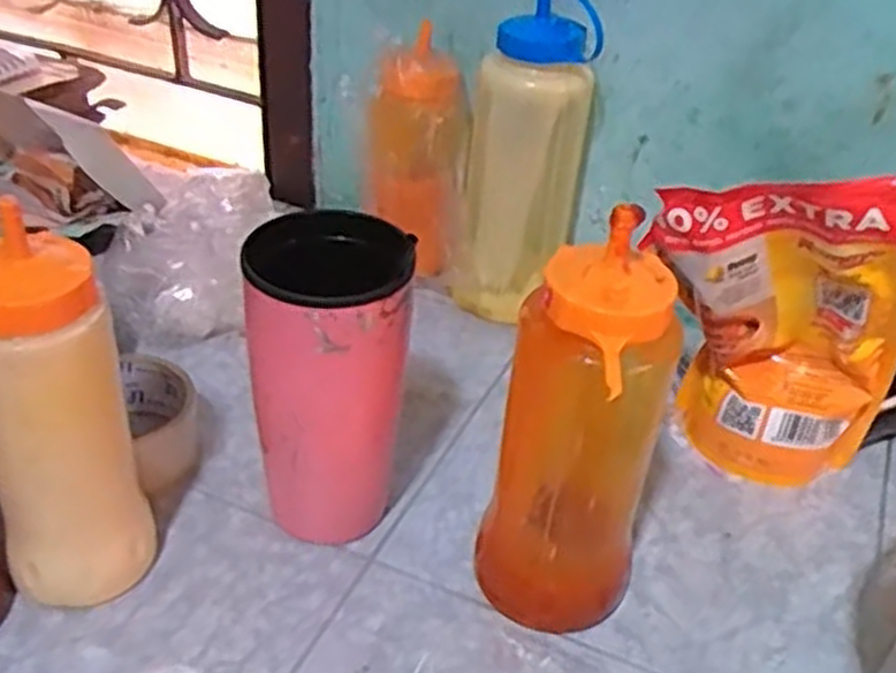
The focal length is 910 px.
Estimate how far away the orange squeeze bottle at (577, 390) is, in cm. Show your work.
Edges: (626, 202), (541, 630)
Physical size ≈ 22.0 cm
Apparent size = √((626 - 541)² + (630 - 202)²) = 436 px
Depth = focal length × physical size / apparent size = 910 × 22.0 / 436 = 45.9 cm
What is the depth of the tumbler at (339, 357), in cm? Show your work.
Edges: (326, 208), (326, 545)
Physical size ≈ 18.6 cm
Apparent size = 545 - 208 = 337 px
Depth = focal length × physical size / apparent size = 910 × 18.6 / 337 = 50.2 cm
